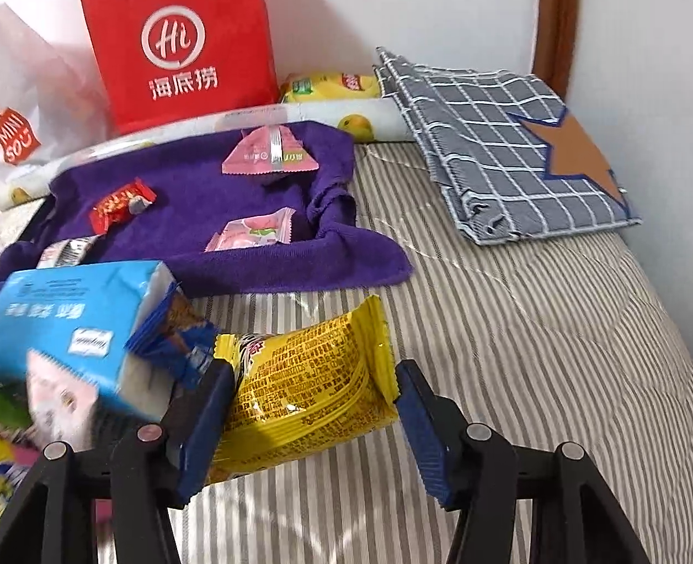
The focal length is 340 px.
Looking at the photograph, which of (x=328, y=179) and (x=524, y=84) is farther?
(x=524, y=84)

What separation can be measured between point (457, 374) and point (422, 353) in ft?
0.08

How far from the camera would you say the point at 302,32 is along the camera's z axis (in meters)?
0.41

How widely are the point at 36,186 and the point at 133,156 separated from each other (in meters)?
0.19

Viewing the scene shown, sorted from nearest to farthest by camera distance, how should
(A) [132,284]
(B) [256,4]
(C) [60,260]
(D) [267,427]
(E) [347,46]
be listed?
(D) [267,427] → (A) [132,284] → (C) [60,260] → (B) [256,4] → (E) [347,46]

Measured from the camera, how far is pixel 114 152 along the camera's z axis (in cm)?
32.2

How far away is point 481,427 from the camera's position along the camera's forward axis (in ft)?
0.25

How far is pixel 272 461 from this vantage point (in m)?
0.10

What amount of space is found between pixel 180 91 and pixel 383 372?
0.42 metres

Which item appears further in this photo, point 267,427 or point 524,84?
point 524,84

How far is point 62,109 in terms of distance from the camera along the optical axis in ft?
0.96

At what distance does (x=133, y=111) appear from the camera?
0.35 meters

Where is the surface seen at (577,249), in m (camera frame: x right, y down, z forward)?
(0.228, -0.030, 0.277)

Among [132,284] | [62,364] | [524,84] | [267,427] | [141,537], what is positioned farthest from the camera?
[524,84]

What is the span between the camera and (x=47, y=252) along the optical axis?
22.7 centimetres

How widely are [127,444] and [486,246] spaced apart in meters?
0.28

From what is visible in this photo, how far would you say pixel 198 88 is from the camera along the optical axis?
342 millimetres

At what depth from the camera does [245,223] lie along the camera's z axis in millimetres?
222

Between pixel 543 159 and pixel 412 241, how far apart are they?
0.680ft

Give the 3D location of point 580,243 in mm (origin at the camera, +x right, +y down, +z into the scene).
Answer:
(237, -38, 282)

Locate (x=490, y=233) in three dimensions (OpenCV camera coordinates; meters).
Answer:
(0.114, -0.037, 0.248)

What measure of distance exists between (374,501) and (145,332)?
144 millimetres

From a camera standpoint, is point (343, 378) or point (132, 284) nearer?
point (343, 378)
